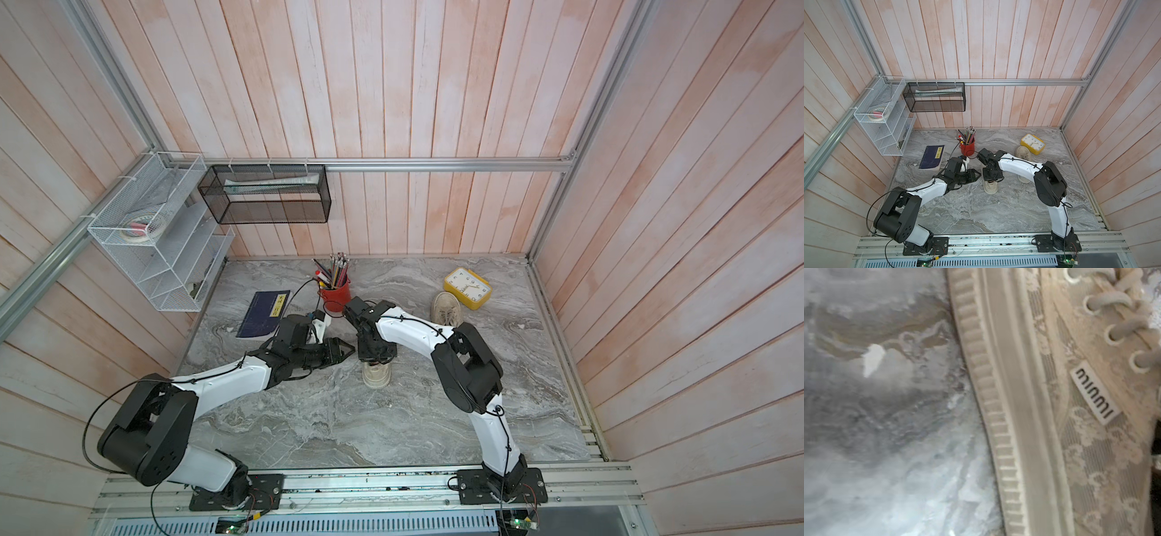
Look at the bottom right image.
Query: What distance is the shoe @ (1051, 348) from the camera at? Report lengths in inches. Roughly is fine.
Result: Approximately 5in.
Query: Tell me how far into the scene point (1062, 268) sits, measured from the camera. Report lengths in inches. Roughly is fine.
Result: About 6in from the camera.
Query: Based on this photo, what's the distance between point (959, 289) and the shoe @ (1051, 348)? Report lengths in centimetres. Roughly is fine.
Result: Around 5cm, point to point.
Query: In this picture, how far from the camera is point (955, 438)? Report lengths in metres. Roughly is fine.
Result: It's 0.17m away.
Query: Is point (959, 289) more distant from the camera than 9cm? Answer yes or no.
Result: Yes.
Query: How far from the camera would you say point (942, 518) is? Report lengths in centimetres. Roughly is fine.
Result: 16cm, roughly.
